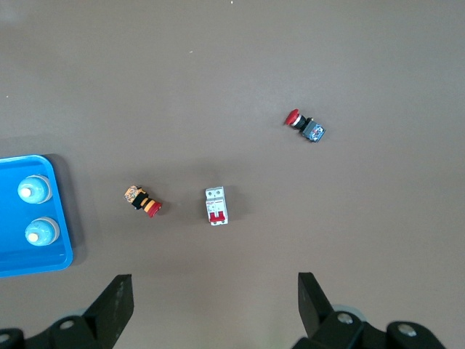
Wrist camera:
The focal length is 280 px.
**Question:** Looking at the picture, would you say the white circuit breaker is left or right of the tray at (22, 258)?
(A) left
(B) right
**Answer:** (B) right

**Question:** Is the white circuit breaker too wide for a parallel gripper with a 9 cm stroke?
(A) No
(B) Yes
**Answer:** (A) No

